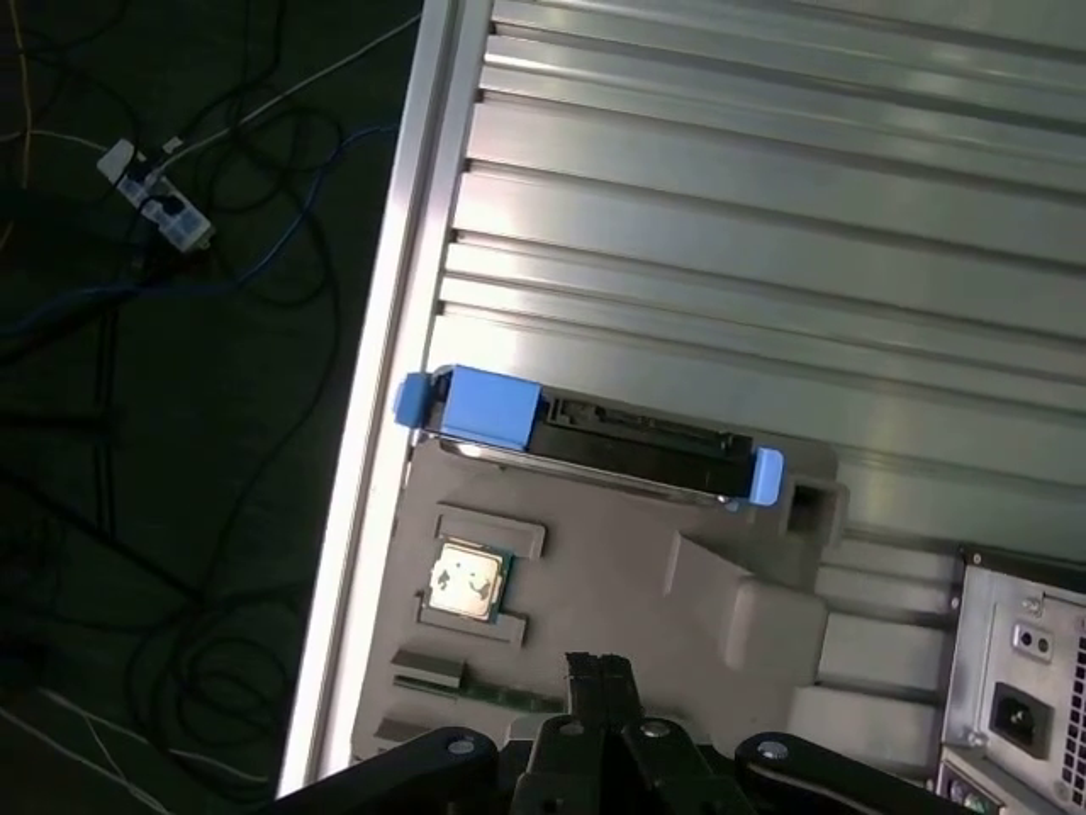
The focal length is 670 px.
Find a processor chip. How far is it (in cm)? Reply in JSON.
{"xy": [469, 573], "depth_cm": 33.3}
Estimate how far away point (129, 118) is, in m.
1.199
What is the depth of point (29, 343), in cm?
95.9
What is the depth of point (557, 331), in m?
0.360
